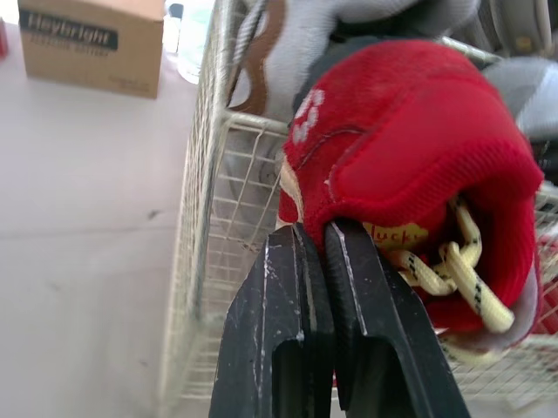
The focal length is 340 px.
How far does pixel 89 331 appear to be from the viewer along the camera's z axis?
0.196 metres

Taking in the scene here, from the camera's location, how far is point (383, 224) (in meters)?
0.077

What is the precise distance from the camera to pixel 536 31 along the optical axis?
20.4 centimetres

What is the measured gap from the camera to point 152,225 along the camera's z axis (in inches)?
10.68

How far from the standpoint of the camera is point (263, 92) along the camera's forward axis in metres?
0.138

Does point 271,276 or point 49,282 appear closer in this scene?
point 271,276

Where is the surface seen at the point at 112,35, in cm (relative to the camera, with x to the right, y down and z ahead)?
(-17.1, -17.1, 35.2)

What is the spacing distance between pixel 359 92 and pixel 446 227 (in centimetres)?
3.9

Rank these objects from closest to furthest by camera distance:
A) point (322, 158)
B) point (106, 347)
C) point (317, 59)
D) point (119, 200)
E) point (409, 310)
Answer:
point (409, 310) < point (322, 158) < point (317, 59) < point (106, 347) < point (119, 200)

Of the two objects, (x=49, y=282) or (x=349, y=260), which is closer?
(x=349, y=260)

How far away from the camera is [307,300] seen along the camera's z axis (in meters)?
0.062

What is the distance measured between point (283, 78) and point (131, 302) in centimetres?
16.8

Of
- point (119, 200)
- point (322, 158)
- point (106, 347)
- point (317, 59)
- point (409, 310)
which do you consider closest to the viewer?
point (409, 310)

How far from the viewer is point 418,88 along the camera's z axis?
0.078 meters

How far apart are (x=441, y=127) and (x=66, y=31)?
1.294ft

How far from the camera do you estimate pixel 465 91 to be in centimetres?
7.8

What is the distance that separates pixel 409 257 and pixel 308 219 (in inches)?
1.04

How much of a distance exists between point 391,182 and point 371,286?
23 millimetres

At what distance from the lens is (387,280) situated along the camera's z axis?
0.064m

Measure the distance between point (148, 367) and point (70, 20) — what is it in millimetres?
332

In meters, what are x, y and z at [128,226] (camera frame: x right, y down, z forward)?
(-0.115, 0.017, 0.263)

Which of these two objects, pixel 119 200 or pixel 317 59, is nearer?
pixel 317 59

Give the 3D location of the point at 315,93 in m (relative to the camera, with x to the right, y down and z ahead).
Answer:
(0.010, -0.032, 0.100)
